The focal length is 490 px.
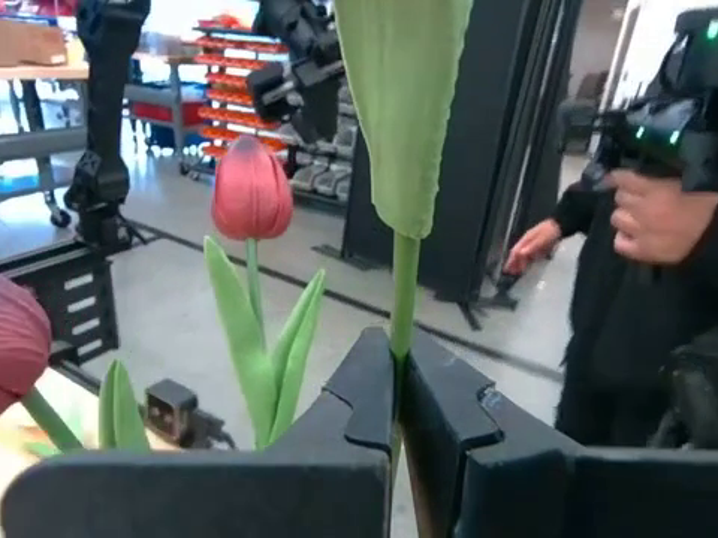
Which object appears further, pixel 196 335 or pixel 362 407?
pixel 196 335

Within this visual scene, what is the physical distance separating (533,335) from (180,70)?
3625 millimetres

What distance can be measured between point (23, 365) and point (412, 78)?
0.10m

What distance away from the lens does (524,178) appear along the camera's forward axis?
103.06 inches

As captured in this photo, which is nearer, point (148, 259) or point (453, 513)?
point (453, 513)

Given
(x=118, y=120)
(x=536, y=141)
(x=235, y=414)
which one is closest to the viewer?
(x=118, y=120)

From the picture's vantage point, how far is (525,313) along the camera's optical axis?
8.437 feet

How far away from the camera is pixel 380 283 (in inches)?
107.75

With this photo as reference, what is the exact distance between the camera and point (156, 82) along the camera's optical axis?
4179 millimetres

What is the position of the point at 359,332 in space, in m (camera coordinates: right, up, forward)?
(0.002, -0.295, 2.252)

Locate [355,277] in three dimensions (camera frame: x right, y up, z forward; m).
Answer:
(-0.023, -0.048, 2.794)

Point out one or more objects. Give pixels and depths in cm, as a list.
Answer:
- person [706,256]: 40.3 cm
- thin green stem [395,351]: 9.1 cm

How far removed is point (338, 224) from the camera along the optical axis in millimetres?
3531

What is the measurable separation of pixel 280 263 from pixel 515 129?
147.3 centimetres

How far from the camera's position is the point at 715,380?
41.9 cm

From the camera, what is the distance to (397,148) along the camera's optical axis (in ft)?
0.25

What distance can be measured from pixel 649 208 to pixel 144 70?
466.3 centimetres

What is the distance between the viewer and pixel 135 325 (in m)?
2.19
